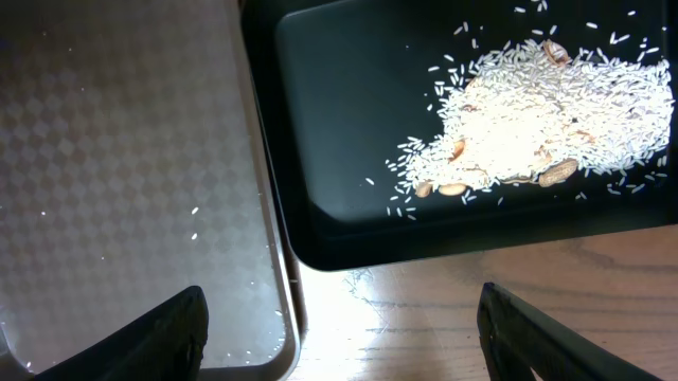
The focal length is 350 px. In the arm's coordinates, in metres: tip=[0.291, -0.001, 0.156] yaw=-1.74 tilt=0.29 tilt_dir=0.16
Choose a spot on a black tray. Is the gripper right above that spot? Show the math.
Black tray: pixel (342, 53)
Going straight down, the gripper lands at: (358, 200)
Offset right in the image ≈ -0.012 m
Offset up in the image ≈ 0.105 m
Image right, in the arm's axes = (cos(yaw), sin(yaw)) = (cos(-1.74), sin(-1.74)) = (-0.168, -0.986)
Image up, in the arm's axes = (-sin(yaw), cos(yaw)) = (0.986, -0.168)
Move = offset right * image right + offset up * image up = -0.012 * (-0.168, -0.986) + 0.105 * (0.986, -0.168) = (0.106, -0.006) m
Target = tip + move = (0.291, -0.001) + (0.106, -0.006) = (0.397, -0.007) m
Length of the move = sqrt(0.106^2 + (-0.006)^2) = 0.106 m
Lined up (within 0.02 m)? 0.106 >= 0.02, so no
